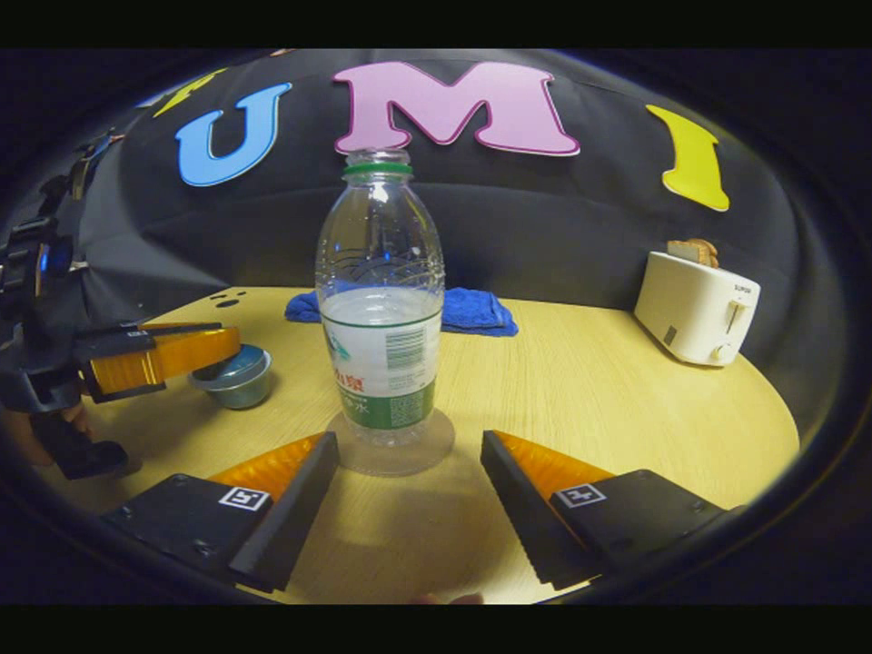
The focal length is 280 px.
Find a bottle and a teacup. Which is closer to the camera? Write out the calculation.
Bottle: pixel (380, 309), depth ≈ 12.7 cm
Teacup: pixel (238, 377), depth ≈ 19.6 cm
Comparison: 12.7 < 19.6
Answer: bottle
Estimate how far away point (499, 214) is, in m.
0.403
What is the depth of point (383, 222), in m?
0.110
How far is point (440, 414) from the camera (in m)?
0.221
